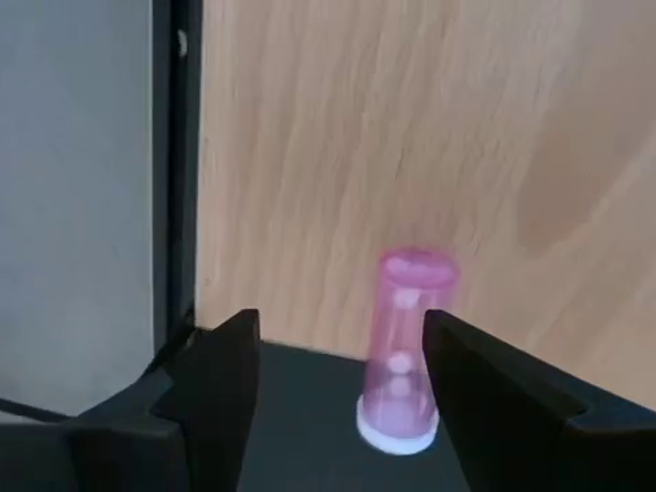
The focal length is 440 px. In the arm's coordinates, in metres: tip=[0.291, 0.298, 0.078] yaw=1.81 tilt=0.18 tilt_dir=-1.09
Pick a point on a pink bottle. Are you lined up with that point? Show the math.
Pink bottle: pixel (407, 347)
Where the gripper would land: (360, 278)
Error right in the picture ≈ 0.016 m
Error up in the picture ≈ -0.021 m
Picture right, in the arm's axes = (cos(yaw), sin(yaw)) = (cos(1.81), sin(1.81)) = (-0.237, 0.972)
Picture up, in the arm's axes = (-sin(yaw), cos(yaw)) = (-0.972, -0.237)
Move = error right × picture right + error up × picture up = 0.016 × (-0.237, 0.972) + (-0.021) × (-0.972, -0.237) = (0.017, 0.021) m
Goal = tip + move = (0.291, 0.298) + (0.017, 0.021) = (0.308, 0.319) m
Length of the move = √(0.017² + 0.021²) = 0.027 m
Lined up (within 0.02 m)? 0.027 ≥ 0.02, so no
